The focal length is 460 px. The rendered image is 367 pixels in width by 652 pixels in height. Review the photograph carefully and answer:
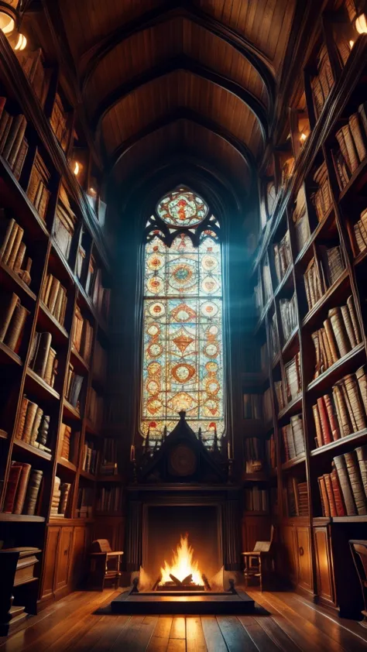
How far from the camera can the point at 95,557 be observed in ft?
15.1

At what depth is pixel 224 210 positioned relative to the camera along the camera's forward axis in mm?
7305

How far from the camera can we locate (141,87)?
6391 millimetres

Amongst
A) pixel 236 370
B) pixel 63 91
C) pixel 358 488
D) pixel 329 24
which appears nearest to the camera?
pixel 358 488

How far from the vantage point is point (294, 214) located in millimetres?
4805

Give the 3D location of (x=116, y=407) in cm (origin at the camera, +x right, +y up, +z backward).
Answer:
(-89, -108, -604)

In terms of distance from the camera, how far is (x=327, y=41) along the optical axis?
12.5 feet

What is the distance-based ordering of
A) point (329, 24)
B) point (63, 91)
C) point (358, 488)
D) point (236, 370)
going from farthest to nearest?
point (236, 370), point (63, 91), point (329, 24), point (358, 488)

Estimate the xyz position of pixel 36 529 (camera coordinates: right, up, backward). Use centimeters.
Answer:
(-119, -164, -369)

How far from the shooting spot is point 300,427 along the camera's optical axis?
4.19 meters

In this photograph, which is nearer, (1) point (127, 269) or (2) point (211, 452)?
(2) point (211, 452)

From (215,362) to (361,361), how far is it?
325 centimetres

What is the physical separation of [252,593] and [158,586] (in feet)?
2.87

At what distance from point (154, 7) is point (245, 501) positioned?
244 inches

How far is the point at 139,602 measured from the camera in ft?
10.6

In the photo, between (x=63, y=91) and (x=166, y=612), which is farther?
(x=63, y=91)

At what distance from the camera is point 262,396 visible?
19.6ft

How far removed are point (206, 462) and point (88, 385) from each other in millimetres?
1690

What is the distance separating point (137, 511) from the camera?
5.27 m

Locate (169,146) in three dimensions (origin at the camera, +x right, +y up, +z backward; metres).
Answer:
(-0.24, 2.95, -7.53)

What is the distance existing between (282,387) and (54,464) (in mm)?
2383

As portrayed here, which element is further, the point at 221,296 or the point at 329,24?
the point at 221,296

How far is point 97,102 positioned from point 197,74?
149 centimetres
